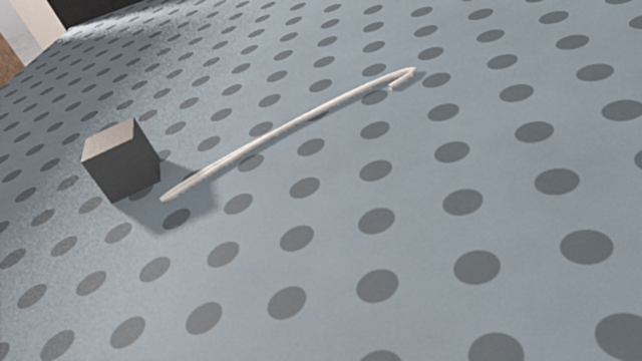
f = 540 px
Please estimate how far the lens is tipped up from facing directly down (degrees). 57 deg
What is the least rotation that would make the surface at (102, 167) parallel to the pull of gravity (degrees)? 0 deg
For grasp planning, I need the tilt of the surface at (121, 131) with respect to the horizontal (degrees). 0 deg
